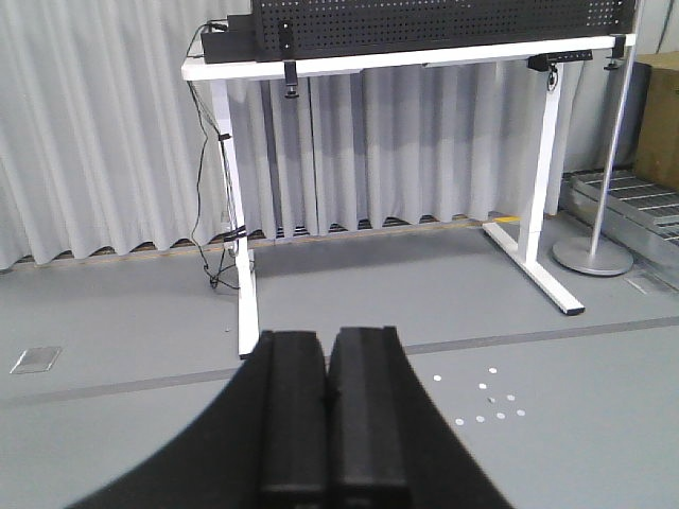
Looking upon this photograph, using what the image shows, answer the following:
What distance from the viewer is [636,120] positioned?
2227mm

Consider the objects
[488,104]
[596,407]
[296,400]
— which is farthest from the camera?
[488,104]

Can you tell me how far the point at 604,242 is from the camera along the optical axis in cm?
206.3

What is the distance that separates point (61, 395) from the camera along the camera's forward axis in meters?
1.46

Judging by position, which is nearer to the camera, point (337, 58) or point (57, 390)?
point (337, 58)

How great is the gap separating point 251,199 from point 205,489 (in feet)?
6.96

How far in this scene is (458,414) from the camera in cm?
133.3

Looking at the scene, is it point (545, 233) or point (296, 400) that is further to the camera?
point (545, 233)

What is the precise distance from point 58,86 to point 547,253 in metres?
1.92

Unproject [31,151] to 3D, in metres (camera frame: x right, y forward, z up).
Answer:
(-1.102, 1.970, 0.303)

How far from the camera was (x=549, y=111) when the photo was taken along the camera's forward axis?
5.498ft

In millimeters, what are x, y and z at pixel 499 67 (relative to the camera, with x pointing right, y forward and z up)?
(653, 2015, 631)

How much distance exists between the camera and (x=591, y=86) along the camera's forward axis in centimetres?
228.3

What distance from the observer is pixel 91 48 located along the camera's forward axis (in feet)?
6.09

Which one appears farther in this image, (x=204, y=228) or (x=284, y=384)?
(x=204, y=228)

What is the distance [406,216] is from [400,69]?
61.9 centimetres

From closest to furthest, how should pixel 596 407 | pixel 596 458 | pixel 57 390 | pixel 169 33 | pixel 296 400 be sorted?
pixel 296 400, pixel 596 458, pixel 596 407, pixel 57 390, pixel 169 33

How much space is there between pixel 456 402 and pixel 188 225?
1.30m

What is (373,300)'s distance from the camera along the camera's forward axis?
1.82 m

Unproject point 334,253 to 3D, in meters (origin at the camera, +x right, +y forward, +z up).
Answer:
(0.028, 2.132, -0.088)

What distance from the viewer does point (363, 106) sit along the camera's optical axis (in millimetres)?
2045

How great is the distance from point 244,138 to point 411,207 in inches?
29.65

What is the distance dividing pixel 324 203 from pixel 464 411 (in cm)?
107.4
